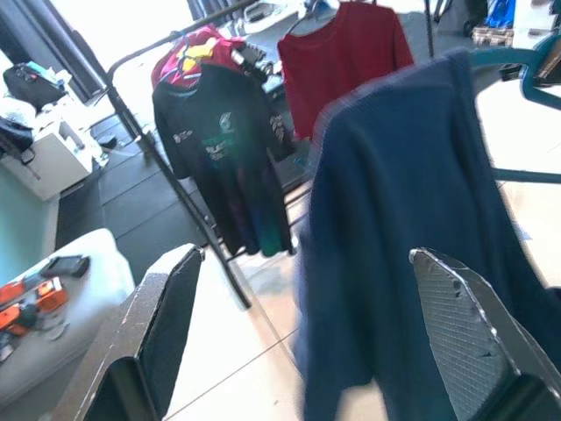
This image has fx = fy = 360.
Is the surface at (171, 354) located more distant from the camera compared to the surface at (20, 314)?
No
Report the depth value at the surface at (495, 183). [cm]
Its depth is about 19.0 cm.
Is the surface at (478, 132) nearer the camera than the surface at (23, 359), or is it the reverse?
The closer one is the surface at (478, 132).
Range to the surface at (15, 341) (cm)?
Depth: 103.7 cm.
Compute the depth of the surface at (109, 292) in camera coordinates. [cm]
108.8 cm, roughly.
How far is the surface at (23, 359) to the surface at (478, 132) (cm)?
About 124.8 cm.
